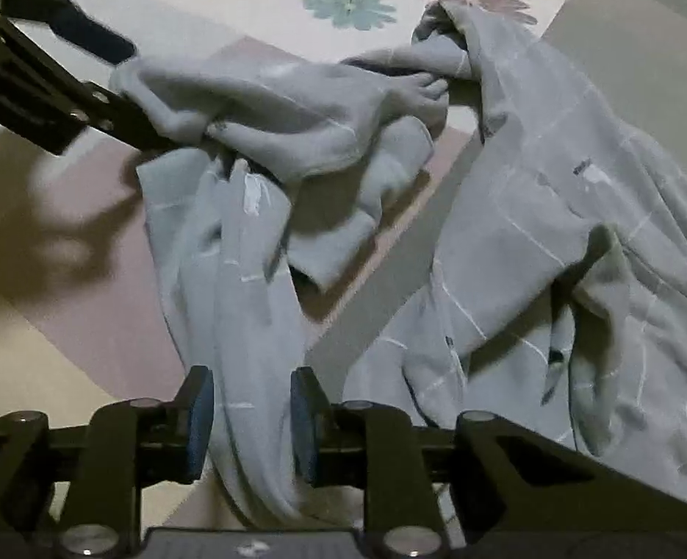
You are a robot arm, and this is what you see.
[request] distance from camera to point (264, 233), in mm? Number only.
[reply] 205
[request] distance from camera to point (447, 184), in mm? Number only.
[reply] 294
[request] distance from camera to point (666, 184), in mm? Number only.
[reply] 292
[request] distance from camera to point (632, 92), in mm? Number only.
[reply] 371
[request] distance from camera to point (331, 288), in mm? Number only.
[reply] 253
